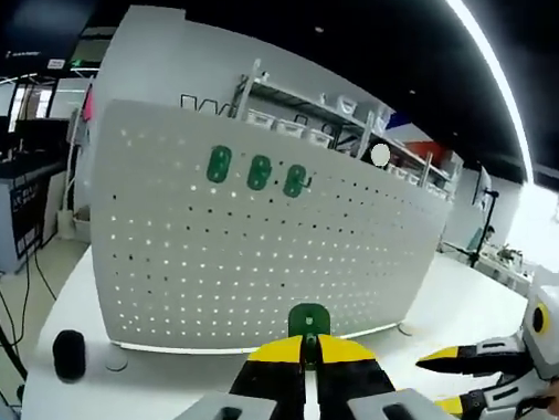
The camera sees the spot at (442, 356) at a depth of 0.5 feet.
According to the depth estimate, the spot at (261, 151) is 0.9 feet from the camera.
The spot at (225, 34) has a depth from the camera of 7.2 feet.
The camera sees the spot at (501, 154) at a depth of 9.6 feet.
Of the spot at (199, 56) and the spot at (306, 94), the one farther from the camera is the spot at (306, 94).
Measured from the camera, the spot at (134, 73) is 6.2 feet away.
